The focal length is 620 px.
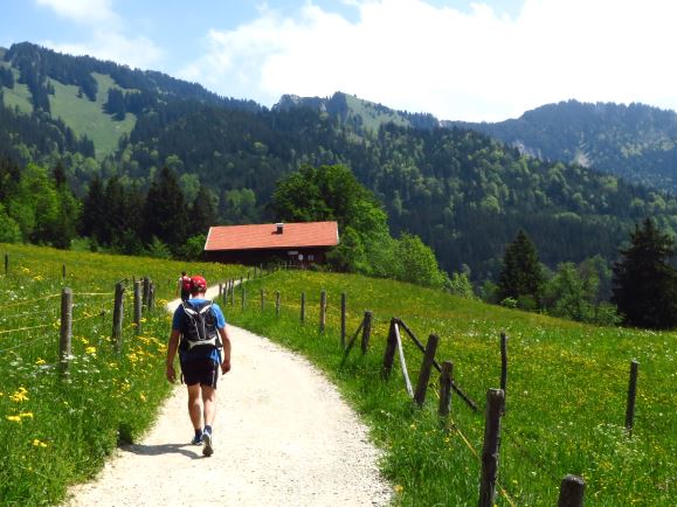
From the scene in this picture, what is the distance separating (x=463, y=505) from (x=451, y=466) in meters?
1.18

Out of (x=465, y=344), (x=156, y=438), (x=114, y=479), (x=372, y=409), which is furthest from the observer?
(x=465, y=344)

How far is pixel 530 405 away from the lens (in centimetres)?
1584

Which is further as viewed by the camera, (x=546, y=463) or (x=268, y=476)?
(x=546, y=463)

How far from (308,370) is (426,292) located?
4289 centimetres

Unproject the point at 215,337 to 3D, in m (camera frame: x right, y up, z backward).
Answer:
(-1.96, -1.33, -9.82)

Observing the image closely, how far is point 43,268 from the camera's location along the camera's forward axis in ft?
144

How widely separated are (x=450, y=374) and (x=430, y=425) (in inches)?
36.3

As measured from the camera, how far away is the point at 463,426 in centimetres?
1066

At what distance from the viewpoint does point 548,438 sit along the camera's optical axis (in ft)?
38.9

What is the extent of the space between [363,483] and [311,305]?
116 ft

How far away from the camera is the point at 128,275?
49.4m

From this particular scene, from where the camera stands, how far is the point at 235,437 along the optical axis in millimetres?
10516

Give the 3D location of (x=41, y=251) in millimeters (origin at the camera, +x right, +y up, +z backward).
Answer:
(-27433, 145, -56963)

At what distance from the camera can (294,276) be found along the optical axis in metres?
60.6

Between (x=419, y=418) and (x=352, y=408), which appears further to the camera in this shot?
(x=352, y=408)

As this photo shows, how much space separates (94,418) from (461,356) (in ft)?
50.9

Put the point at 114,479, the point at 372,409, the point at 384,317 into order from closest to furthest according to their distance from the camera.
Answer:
the point at 114,479 < the point at 372,409 < the point at 384,317

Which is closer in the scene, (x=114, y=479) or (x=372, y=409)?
(x=114, y=479)

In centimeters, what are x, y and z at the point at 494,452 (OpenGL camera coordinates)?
(170, -218, -674)

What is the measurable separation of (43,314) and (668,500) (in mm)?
13438

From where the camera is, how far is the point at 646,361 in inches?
952

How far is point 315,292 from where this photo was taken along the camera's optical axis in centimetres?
5206
